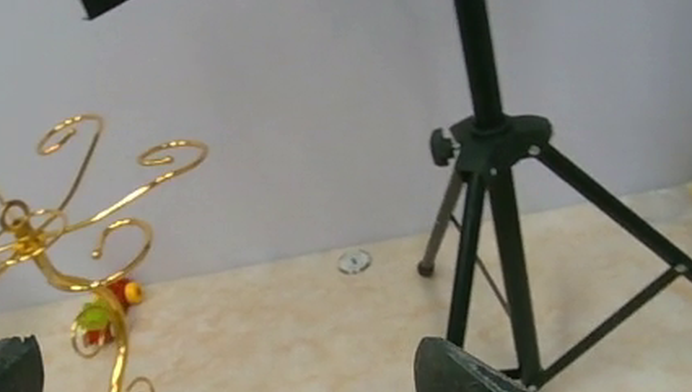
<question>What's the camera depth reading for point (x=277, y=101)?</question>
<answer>77.3 centimetres from the camera.</answer>
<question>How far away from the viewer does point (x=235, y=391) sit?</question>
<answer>About 71.6 centimetres.</answer>
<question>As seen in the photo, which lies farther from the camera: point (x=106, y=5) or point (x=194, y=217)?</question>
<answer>Probably point (x=194, y=217).</answer>
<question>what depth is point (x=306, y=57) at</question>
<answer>Approximately 74.8 centimetres.</answer>
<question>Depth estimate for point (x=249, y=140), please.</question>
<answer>I'd estimate 80.0 centimetres.</answer>
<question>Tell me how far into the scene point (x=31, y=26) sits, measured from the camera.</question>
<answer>Close to 72.3 centimetres.</answer>
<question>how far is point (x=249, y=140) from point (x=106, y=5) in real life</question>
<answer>Best guess: 45.8 centimetres.</answer>
